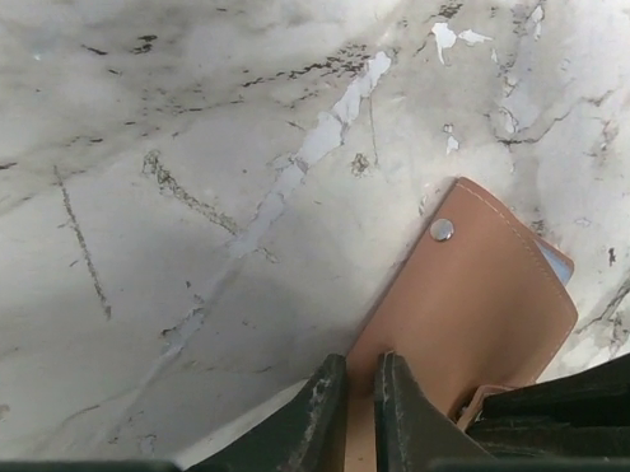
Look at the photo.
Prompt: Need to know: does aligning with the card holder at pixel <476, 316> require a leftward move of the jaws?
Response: nope

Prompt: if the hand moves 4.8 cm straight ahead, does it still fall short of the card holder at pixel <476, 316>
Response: nope

